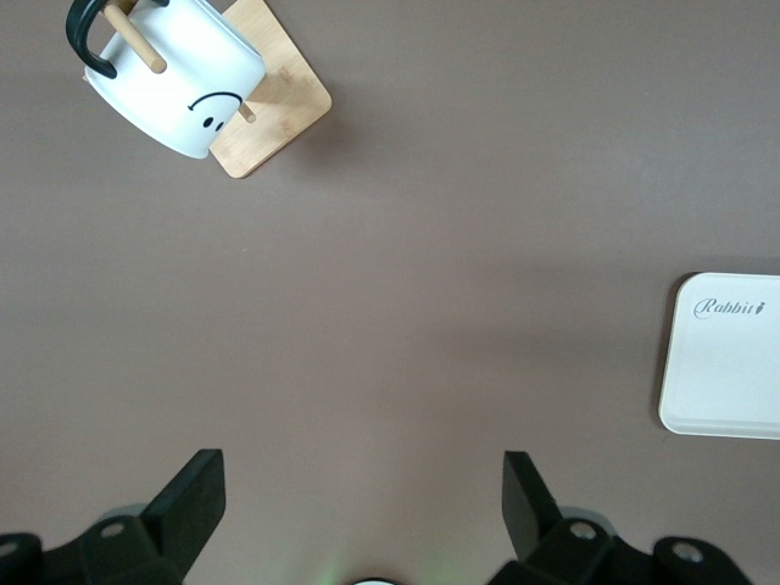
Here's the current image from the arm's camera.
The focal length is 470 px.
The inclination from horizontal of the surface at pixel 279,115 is 1°.
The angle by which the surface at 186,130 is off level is 58°.
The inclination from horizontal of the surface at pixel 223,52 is 43°.
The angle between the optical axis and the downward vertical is 11°.
